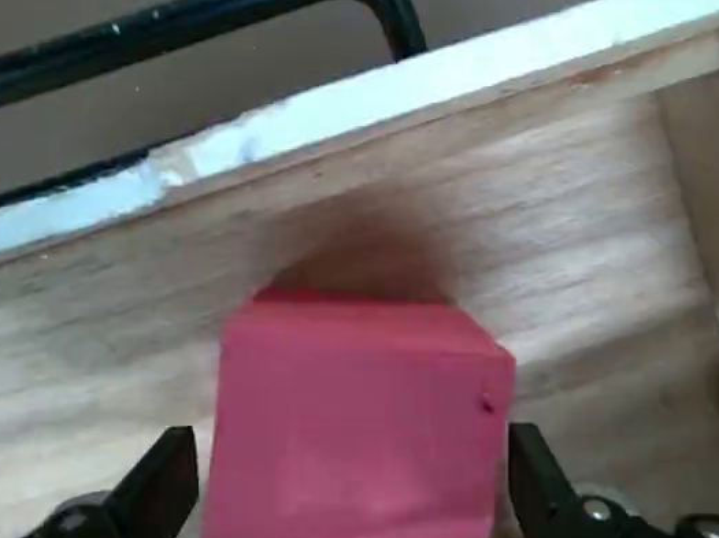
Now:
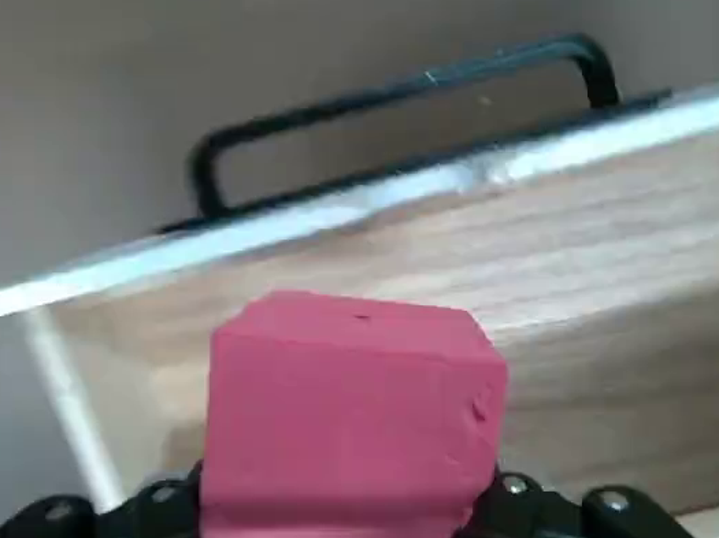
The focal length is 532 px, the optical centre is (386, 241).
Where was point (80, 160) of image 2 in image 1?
out of view
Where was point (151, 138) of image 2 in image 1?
out of view
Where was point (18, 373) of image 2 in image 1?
out of view
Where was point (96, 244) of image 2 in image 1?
out of view
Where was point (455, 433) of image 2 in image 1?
moved
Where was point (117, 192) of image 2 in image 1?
out of view
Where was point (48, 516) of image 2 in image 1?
on the gripper
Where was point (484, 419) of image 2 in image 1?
moved
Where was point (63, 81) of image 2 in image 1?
out of view
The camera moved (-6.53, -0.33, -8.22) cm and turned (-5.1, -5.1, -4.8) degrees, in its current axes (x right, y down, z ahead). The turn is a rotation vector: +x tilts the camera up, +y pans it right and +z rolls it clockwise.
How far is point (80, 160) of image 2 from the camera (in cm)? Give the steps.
Match in image 1: out of view, so can't triangulate
Depth ≈ 36.2 cm
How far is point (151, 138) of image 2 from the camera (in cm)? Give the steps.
Match in image 1: out of view, so can't triangulate
Depth ≈ 35.7 cm
